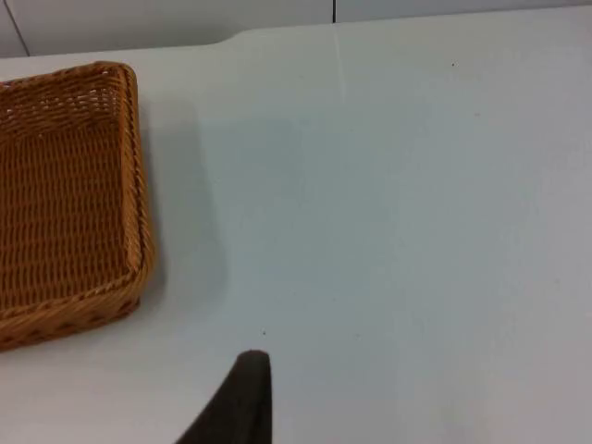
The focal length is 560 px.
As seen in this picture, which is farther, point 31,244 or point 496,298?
point 31,244

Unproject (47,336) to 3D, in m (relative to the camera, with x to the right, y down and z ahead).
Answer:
(-0.187, 0.074, 0.431)

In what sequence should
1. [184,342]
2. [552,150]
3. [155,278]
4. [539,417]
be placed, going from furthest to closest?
[552,150] → [155,278] → [184,342] → [539,417]

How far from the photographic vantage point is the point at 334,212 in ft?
1.68

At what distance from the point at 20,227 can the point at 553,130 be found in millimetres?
514

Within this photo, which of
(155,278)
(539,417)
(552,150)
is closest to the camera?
(539,417)

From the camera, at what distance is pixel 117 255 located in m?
0.48

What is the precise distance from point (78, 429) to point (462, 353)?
0.919 feet

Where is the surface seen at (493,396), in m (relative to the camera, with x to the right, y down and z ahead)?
(0.139, 0.111, 0.397)

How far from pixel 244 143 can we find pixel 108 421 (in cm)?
29.9

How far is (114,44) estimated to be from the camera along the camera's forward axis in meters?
0.73

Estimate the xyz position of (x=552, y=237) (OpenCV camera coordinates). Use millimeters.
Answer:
(218, -1, 482)

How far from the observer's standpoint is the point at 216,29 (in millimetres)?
725

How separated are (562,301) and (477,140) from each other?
0.19 metres

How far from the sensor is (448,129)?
0.57m

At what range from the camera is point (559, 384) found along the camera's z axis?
0.40 meters

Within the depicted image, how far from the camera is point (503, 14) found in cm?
70.4

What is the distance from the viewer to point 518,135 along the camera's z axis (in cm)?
56.4

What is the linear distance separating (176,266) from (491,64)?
0.42 m

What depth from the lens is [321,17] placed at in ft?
2.37

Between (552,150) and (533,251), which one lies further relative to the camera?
(552,150)

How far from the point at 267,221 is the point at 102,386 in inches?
7.64

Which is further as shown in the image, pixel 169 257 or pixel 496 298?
pixel 169 257
